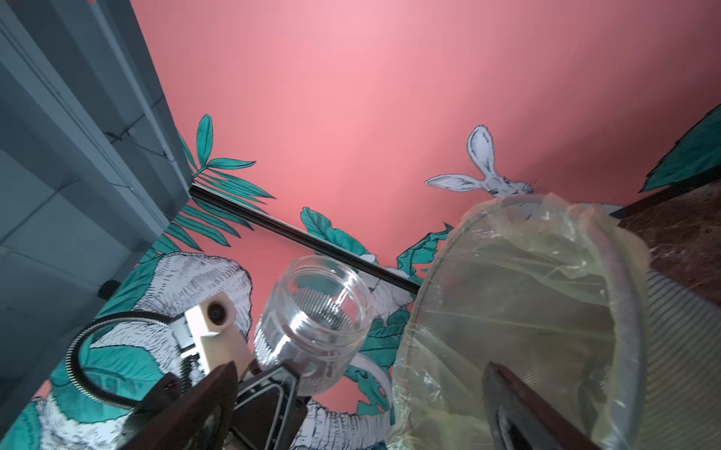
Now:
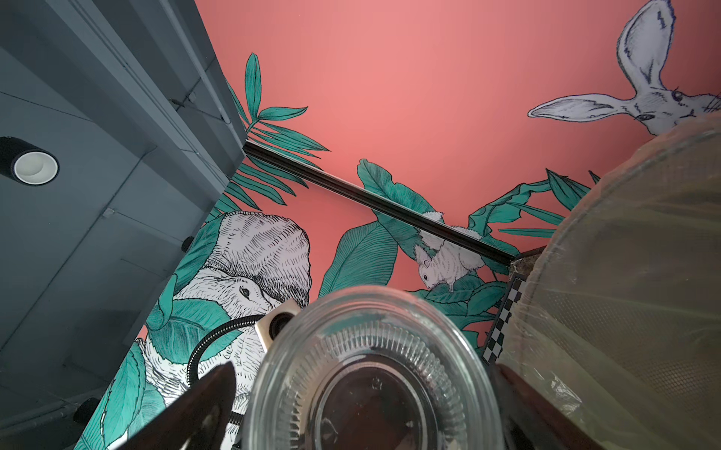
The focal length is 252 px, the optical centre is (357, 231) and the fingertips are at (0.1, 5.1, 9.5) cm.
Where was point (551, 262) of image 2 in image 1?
[427, 291]
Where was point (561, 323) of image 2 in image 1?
[435, 336]
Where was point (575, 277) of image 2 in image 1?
[441, 301]
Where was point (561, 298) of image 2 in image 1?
[435, 317]
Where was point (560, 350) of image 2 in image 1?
[431, 354]
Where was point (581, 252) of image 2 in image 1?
[444, 283]
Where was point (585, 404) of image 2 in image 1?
[443, 390]
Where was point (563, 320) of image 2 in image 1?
[436, 333]
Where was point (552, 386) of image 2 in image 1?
[424, 380]
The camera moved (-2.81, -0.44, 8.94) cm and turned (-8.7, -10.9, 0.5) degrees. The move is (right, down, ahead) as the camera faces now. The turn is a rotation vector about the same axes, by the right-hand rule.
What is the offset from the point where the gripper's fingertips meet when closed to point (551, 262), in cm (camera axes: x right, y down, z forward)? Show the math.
In image 1: (427, 291)
Lens distortion: small
With the camera's turn undone = (427, 291) rotated by (8.7, 10.9, -0.5) degrees = (480, 254)
Disparity in x = 480 - 551 = -71 px
Pixels from centre = 480 - 357 = 123 px
Depth = (focal length × move right - pixels from centre × move ahead) / disparity = (252 × (-2.81) - 123 × 8.94) / (-71) = (-708.12 - 1099.62) / (-71) = -1807.74 / (-71) = 25.5 cm
Right of the camera = (x - centre x) × depth / focal length = (551 - 357) × 25.5 / 252 = 19.6 cm
Down from the camera = (y - centre y) × depth / focal length = (262 - 231) × 25.5 / 252 = 3.1 cm
Offset = (right, down, depth) - fingertips = (19.6, 3.1, 25.5) - (0.1, 5.1, 9.5) = (19.5, -2.0, 16.0) cm
Would the fingertips close on that exact spot? no
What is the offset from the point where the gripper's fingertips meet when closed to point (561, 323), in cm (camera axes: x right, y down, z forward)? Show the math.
In image 1: (435, 336)
Lens distortion: small
With the camera's turn undone = (435, 336) rotated by (8.7, 10.9, -0.5) degrees = (487, 299)
Disparity in x = 487 - 561 = -74 px
Pixels from centre = 487 - 357 = 130 px
Depth = (focal length × move right - pixels from centre × move ahead) / disparity = (252 × (-2.81) - 130 × 8.94) / (-74) = (-708.12 - 1162.2) / (-74) = -1870.32 / (-74) = 25.3 cm
Right of the camera ≈ 20.6 cm
Down from the camera ≈ 8.7 cm
Offset = (right, down, depth) - fingertips = (20.6, 8.7, 25.3) - (0.1, 5.1, 9.5) = (20.5, 3.6, 15.8) cm
Would the fingertips close on that exact spot? no
